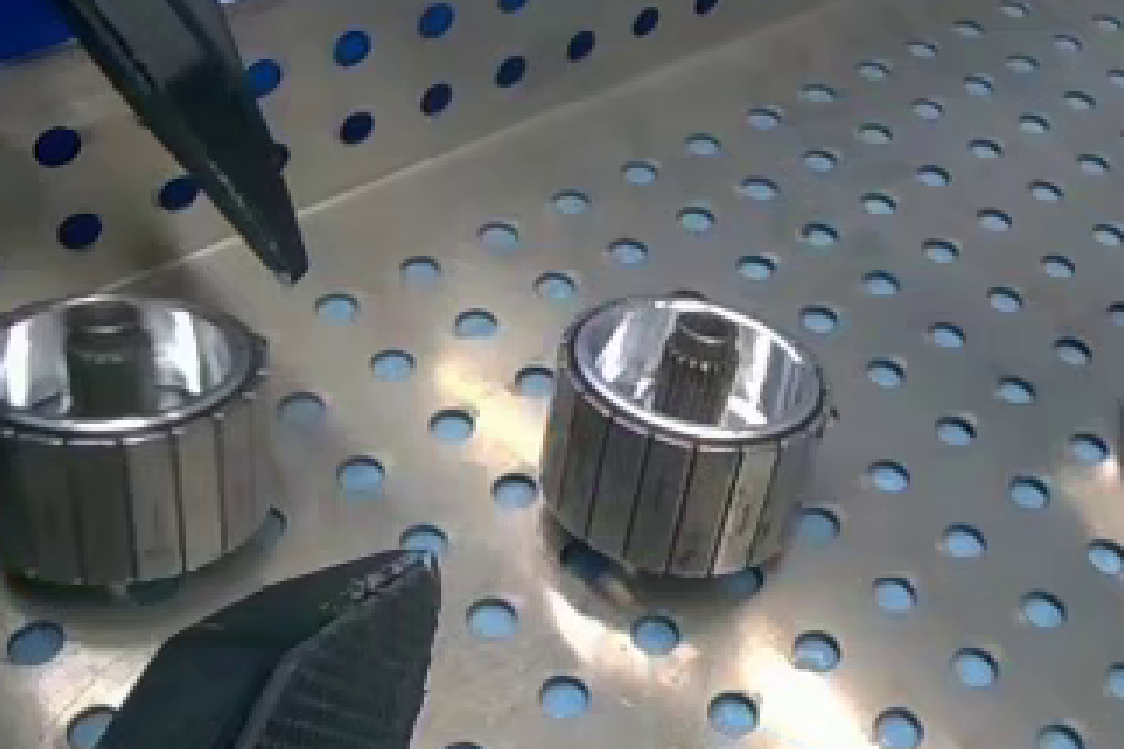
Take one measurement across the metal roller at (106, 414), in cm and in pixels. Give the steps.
Real size ~ 3.6 cm
Edge pixels: (106, 299), (106, 582)
Size in pixels = 582 - 299 = 283 px
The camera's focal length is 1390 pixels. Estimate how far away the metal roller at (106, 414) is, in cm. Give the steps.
Depth = focal length * real size / size in pixels = 1390 * 3.6 / 283 = 17.7 cm
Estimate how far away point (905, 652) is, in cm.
19.4
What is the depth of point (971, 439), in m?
0.22
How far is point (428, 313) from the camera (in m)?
0.22
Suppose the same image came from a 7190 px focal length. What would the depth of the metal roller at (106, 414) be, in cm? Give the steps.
Depth = focal length * real size / size in pixels = 7190 * 3.6 / 283 = 91.5 cm
